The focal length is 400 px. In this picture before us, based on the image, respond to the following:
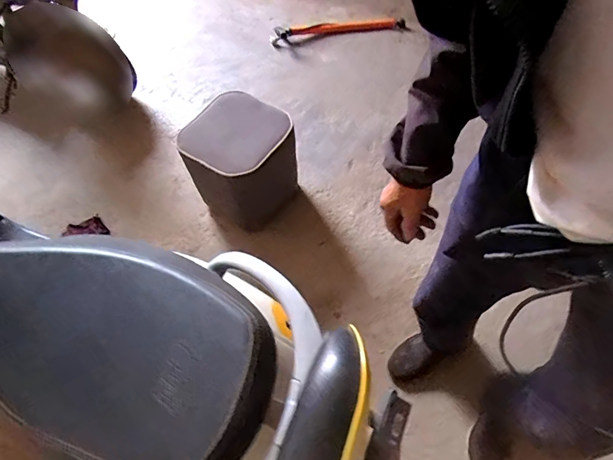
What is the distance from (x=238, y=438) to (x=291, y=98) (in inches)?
60.39

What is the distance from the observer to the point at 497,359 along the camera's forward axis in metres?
1.059

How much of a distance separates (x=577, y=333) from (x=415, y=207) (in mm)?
313

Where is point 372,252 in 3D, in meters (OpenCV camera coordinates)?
(0.224, 0.075, 1.343)

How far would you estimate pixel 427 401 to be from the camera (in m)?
1.078

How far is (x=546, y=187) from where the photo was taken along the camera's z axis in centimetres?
34.3

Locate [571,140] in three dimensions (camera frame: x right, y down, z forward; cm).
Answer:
(19.2, -6.5, 28.7)

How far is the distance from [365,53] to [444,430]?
5.209 ft

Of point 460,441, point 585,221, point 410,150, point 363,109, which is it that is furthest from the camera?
point 363,109

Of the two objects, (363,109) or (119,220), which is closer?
(119,220)

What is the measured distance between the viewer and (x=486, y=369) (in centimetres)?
109.2

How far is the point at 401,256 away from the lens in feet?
4.332

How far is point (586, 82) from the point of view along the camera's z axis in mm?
242

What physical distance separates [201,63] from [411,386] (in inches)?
66.49

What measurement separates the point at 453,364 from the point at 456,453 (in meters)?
0.218

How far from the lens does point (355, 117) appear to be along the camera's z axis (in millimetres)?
1690

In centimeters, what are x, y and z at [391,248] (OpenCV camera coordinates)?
(28.9, 6.1, 134.1)

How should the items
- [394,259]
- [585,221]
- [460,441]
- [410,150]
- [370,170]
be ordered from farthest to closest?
1. [370,170]
2. [394,259]
3. [460,441]
4. [410,150]
5. [585,221]

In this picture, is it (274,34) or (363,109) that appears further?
(274,34)

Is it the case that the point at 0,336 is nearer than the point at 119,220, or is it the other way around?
the point at 0,336

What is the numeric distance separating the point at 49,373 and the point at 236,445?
0.821 ft

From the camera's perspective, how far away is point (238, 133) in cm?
120.4

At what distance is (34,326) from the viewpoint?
50.0 cm
